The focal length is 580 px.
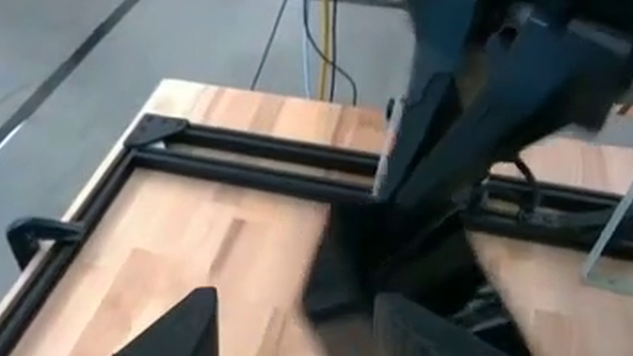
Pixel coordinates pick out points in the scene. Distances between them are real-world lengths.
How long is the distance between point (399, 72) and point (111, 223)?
6.519 ft

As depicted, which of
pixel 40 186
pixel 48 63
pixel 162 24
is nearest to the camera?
pixel 40 186

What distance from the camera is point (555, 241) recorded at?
23.79 inches

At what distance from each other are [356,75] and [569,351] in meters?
1.989

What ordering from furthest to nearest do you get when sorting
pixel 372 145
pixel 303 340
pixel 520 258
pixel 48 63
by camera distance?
1. pixel 48 63
2. pixel 372 145
3. pixel 520 258
4. pixel 303 340

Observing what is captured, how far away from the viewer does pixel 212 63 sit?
8.099 ft

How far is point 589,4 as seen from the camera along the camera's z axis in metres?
0.185

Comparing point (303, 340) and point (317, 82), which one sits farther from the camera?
point (317, 82)

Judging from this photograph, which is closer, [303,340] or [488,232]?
[303,340]

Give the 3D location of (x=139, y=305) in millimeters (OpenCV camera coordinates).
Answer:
(-170, 122, 531)

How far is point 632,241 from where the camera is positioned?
0.589m

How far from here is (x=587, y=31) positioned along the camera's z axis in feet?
0.557

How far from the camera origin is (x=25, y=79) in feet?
7.738

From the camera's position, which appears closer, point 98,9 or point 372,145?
point 372,145

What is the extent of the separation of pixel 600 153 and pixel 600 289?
206 millimetres

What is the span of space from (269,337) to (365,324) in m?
0.353

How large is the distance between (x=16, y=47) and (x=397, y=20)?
1764 millimetres

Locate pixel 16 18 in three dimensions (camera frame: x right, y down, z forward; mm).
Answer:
(-1487, -794, 2751)

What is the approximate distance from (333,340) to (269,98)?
624 mm

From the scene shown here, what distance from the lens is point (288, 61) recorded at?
2.511 m

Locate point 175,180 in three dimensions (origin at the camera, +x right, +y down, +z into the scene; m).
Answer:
(-0.165, 0.003, 0.659)

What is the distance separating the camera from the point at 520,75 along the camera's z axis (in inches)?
7.12

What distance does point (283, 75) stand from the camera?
2.430 metres
